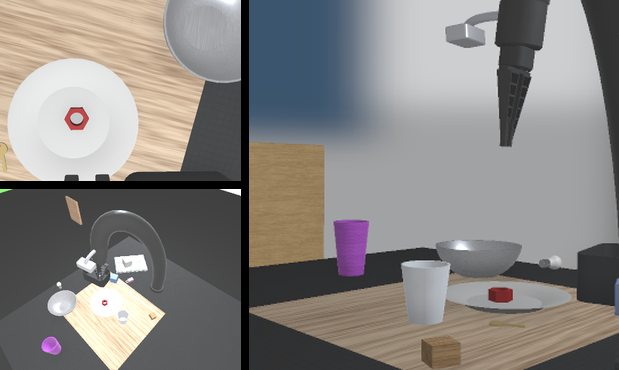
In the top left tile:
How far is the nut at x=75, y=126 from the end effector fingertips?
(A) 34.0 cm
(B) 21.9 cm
B
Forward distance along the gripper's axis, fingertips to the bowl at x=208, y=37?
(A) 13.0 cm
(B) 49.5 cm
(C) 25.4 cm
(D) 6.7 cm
C
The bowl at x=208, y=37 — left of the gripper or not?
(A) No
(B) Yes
A
